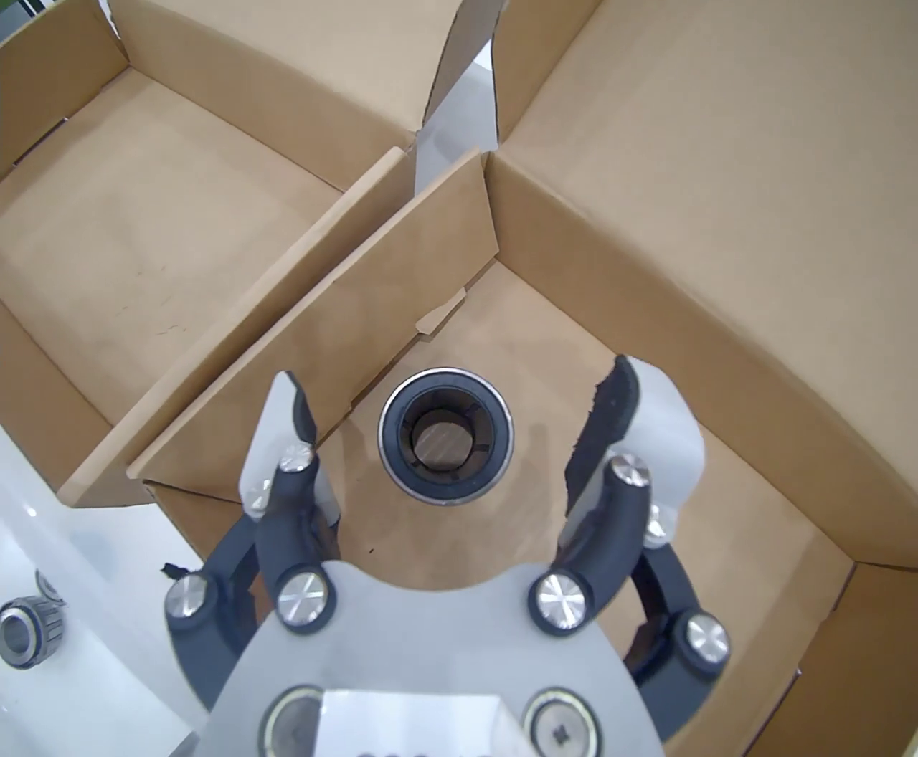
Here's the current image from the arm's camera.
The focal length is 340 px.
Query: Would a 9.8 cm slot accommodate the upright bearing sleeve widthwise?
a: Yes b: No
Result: a: Yes
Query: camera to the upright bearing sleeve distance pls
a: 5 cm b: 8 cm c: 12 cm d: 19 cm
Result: c: 12 cm
